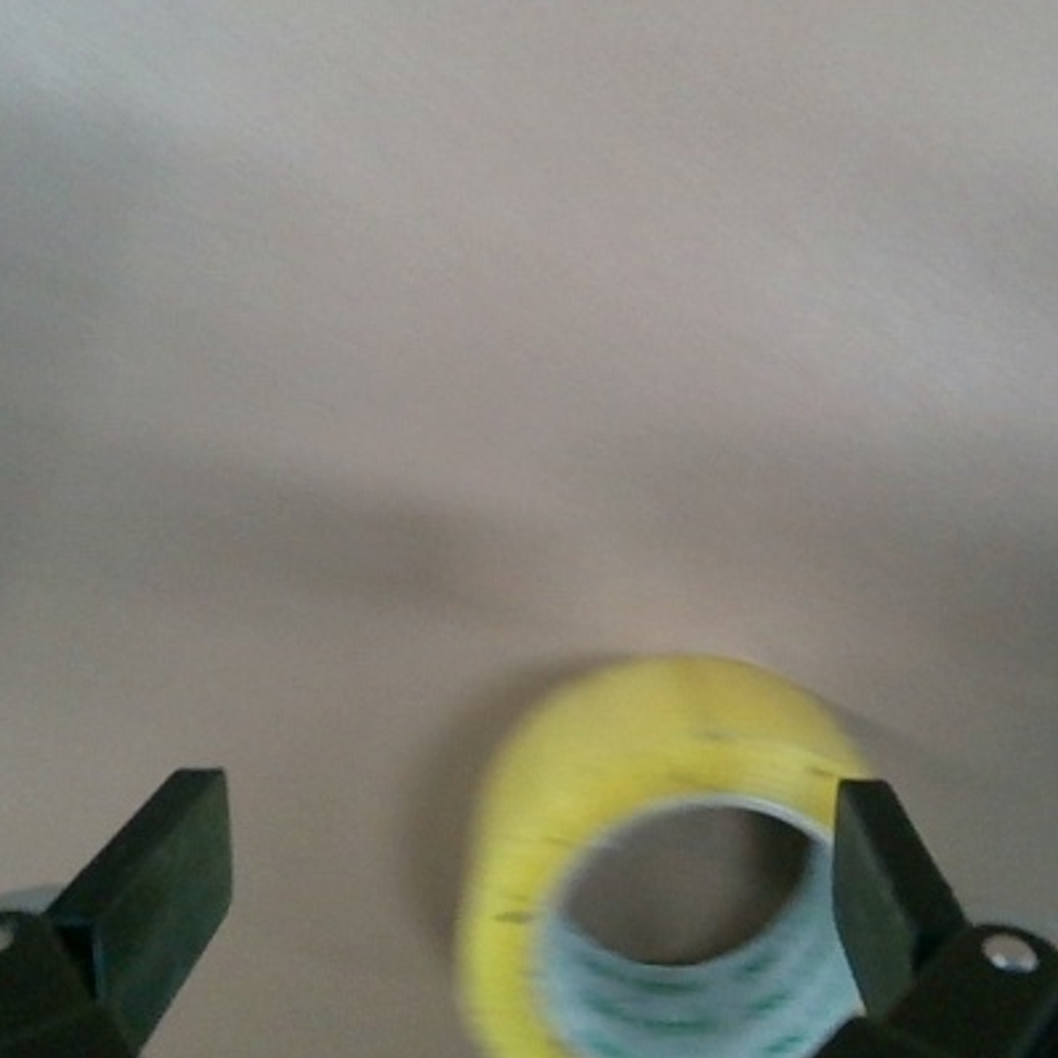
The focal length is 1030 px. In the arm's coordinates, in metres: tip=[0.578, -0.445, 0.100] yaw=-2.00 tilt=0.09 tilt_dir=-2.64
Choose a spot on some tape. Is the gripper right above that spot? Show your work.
Tape: pixel (639, 740)
Spot straight below the gripper: (530, 627)
Error right in the picture ≈ 0.024 m
Error up in the picture ≈ -0.013 m
Picture right, in the arm's axes = (cos(yaw), sin(yaw)) = (cos(-2.00), sin(-2.00)) = (-0.416, -0.909)
Picture up, in the arm's axes = (-sin(yaw), cos(yaw)) = (0.909, -0.416)
Move = error right × picture right + error up × picture up = 0.024 × (-0.416, -0.909) + (-0.013) × (0.909, -0.416) = (-0.022, -0.016) m
New position = tip + move = (0.578, -0.445) + (-0.022, -0.016) = (0.556, -0.461) m
Distance to move = √((-0.022)² + (-0.016)²) = 0.027 m
Lined up (within 0.02 m)? 0.027 ≥ 0.02, so no
